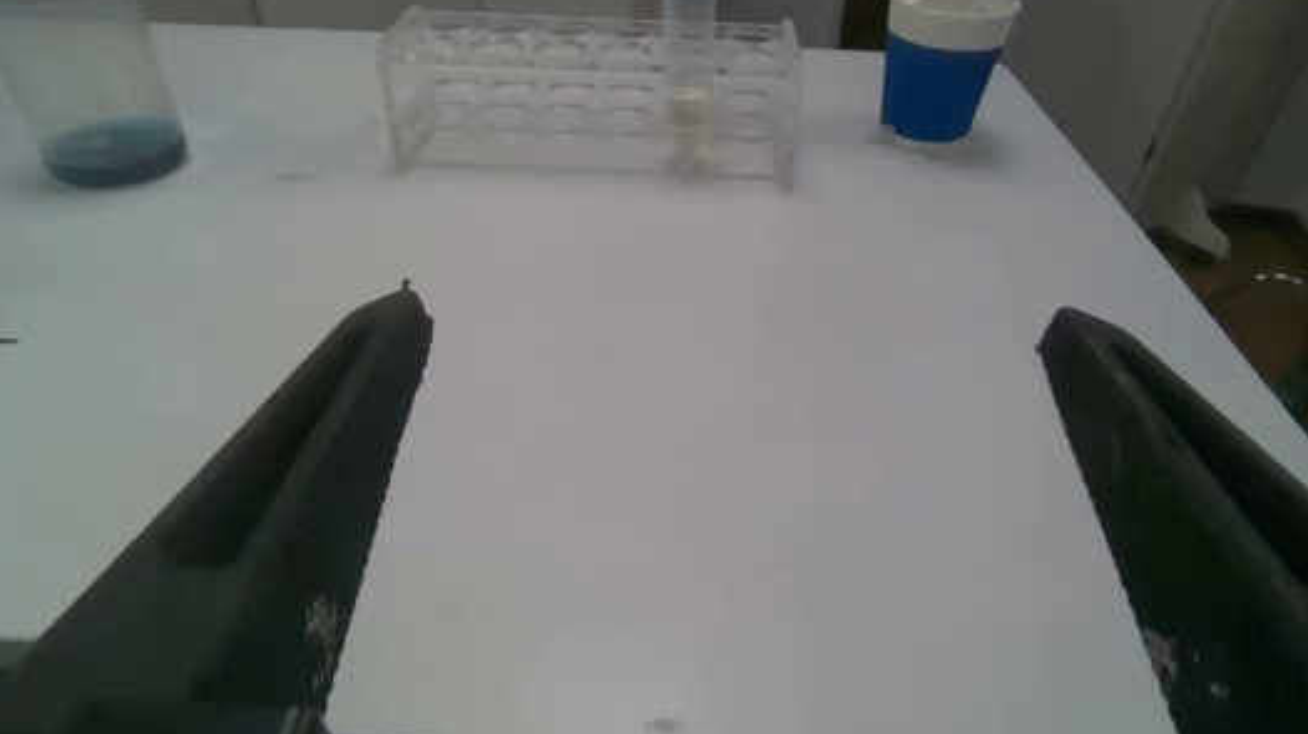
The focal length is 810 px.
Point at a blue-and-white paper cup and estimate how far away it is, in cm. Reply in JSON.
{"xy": [953, 18], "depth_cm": 46.3}
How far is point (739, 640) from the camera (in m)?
0.252
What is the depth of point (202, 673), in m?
0.064
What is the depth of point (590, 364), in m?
0.354
